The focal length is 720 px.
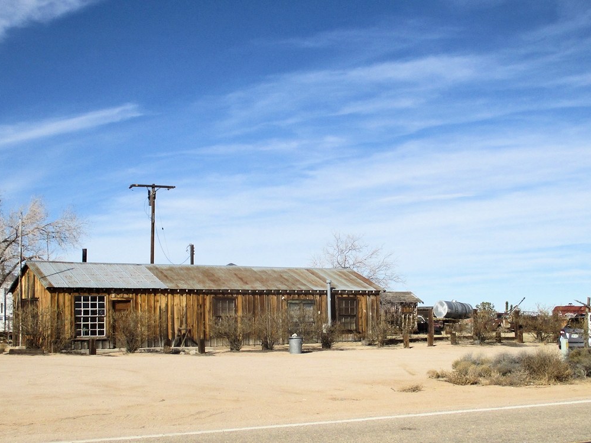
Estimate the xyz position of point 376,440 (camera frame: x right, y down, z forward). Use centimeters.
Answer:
(92, 248, 808)

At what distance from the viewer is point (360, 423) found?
938 cm

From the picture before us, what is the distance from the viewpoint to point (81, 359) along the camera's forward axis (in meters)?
21.2

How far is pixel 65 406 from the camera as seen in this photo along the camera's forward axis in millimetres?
11573

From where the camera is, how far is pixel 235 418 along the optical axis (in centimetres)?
1021

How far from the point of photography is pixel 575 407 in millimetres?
10478

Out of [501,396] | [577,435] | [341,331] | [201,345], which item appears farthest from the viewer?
[341,331]

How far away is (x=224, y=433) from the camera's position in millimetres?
8752

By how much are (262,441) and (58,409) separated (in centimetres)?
456

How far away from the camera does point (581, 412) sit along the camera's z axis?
9.98 m

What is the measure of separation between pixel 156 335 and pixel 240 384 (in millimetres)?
13598

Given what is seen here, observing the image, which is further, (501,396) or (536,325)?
(536,325)

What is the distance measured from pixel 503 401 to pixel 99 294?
746 inches

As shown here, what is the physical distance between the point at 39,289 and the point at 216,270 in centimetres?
787

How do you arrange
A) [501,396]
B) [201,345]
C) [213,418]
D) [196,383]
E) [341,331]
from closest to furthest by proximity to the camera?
1. [213,418]
2. [501,396]
3. [196,383]
4. [201,345]
5. [341,331]

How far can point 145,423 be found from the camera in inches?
392

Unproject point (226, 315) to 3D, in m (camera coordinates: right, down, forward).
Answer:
(-2.82, 3.85, 29.48)

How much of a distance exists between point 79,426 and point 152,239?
105 feet

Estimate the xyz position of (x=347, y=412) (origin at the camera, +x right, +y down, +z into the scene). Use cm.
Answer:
(77, 285, 1066)

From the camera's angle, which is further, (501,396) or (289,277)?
(289,277)

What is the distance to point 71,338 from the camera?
2607cm

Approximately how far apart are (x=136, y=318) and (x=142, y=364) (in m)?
6.21

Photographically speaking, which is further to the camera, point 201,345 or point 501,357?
point 201,345
